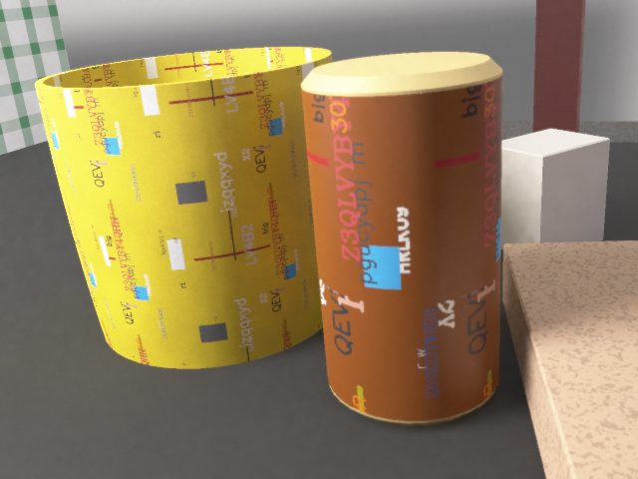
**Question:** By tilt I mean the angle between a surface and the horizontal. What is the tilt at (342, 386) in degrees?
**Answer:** 90

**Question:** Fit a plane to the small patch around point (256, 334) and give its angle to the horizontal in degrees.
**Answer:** 85

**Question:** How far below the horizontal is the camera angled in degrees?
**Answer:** 21

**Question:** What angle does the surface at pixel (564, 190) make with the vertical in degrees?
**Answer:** 0

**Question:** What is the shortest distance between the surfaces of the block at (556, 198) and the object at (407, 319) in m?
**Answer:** 0.095

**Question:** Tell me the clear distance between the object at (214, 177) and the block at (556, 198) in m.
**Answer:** 0.092

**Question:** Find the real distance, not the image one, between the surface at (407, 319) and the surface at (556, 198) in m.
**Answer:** 0.168

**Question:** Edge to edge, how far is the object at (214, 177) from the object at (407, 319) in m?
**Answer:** 0.020

